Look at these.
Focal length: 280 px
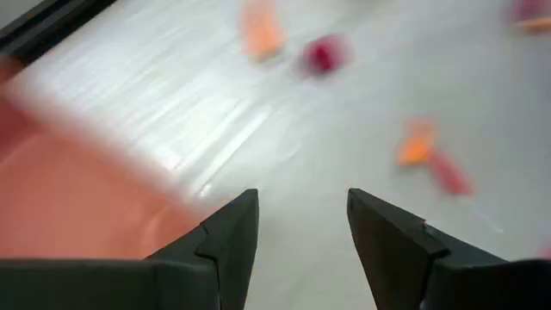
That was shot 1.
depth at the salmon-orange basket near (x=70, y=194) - 8.5 inches
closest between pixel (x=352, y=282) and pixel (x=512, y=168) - pixel (x=352, y=282)
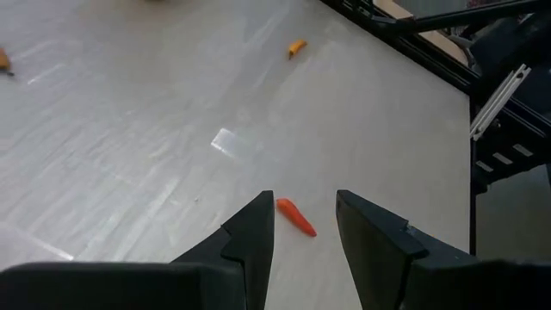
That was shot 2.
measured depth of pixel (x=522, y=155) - 24.5 inches
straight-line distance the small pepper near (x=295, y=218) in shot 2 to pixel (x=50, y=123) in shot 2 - 10.5 inches
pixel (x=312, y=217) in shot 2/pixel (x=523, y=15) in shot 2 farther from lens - pixel (x=523, y=15) in shot 2
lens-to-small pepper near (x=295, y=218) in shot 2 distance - 12.1 inches
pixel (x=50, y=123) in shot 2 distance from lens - 10.7 inches
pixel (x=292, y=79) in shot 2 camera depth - 16.4 inches
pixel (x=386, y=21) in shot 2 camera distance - 21.5 inches
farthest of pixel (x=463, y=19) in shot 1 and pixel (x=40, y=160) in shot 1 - pixel (x=463, y=19) in shot 1
